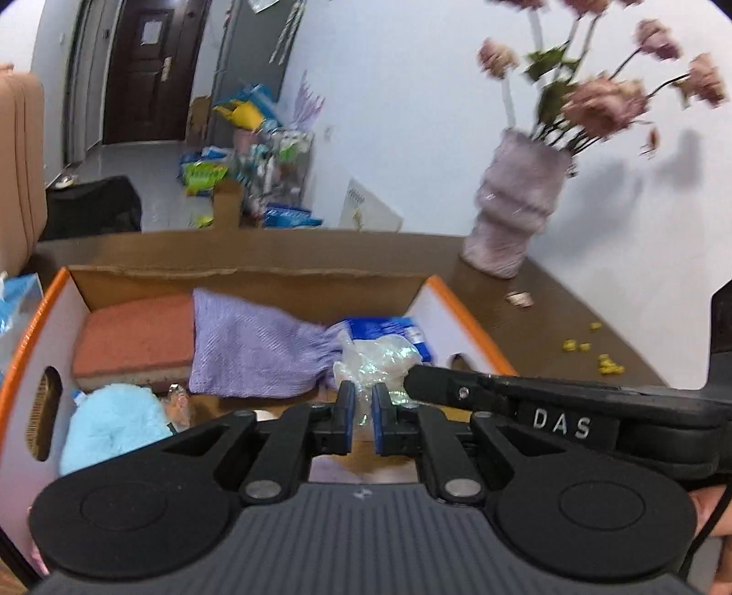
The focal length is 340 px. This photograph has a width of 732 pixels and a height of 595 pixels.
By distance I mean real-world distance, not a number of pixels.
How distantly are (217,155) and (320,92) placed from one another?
109.5 centimetres

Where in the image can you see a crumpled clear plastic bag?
(375,360)

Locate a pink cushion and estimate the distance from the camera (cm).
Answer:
(137,339), 20.2 cm

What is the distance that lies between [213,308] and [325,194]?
61.68 inches

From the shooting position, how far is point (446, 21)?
0.82 metres

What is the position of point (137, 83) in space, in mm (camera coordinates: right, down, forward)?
(-2745, -2679, 2788)

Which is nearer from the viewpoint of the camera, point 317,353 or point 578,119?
point 317,353

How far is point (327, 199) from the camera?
165.8 cm

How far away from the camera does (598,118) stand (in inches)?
10.56

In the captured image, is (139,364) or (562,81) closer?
(139,364)

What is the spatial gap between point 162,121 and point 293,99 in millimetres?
2502

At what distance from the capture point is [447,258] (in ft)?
1.84

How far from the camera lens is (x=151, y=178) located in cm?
244.3

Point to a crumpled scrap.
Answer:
(519, 298)

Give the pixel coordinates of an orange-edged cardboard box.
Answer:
[462,311]

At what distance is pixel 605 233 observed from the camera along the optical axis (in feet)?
1.79

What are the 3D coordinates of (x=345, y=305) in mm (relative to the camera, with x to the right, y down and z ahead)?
(-17, 0, 305)

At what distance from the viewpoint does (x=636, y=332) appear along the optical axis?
0.50 metres

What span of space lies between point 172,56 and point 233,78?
189.1 centimetres

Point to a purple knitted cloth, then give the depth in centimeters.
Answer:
(256, 348), 22.6 centimeters

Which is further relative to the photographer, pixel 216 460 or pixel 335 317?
pixel 335 317

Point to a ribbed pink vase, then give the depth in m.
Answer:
[518, 206], 0.474 m

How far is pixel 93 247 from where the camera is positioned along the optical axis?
1.080 feet
